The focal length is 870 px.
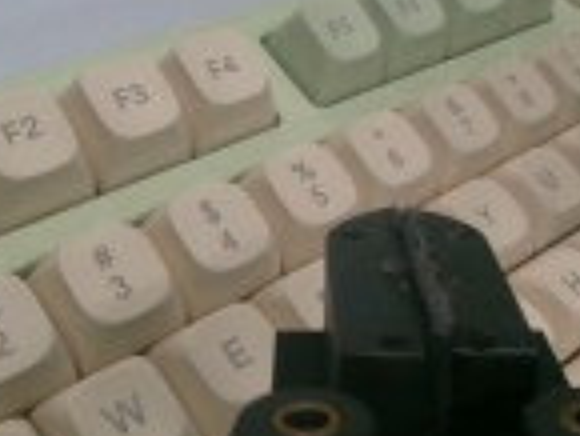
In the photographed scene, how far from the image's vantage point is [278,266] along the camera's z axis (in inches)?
5.45

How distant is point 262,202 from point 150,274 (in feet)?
0.083

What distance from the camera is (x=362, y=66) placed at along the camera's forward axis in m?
0.168

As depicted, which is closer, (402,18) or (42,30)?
(402,18)

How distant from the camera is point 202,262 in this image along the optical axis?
0.130 meters

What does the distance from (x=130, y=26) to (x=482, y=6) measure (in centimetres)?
8.4

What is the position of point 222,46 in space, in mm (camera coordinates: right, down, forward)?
(-12, -30, 156)

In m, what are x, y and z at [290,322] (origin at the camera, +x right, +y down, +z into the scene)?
(0.000, 0.016, 0.131)

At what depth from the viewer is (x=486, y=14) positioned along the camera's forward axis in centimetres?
18.8

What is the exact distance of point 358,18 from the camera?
172 millimetres

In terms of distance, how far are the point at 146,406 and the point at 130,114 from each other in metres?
0.049

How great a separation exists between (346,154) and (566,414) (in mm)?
88

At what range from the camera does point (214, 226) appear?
135mm

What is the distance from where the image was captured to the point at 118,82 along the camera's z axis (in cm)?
14.3

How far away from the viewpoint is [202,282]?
13.0 cm

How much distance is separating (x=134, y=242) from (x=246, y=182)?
2.4 centimetres

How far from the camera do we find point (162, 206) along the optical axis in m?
0.135

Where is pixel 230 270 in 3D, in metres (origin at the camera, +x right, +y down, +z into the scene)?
(-0.009, 0.008, 0.132)
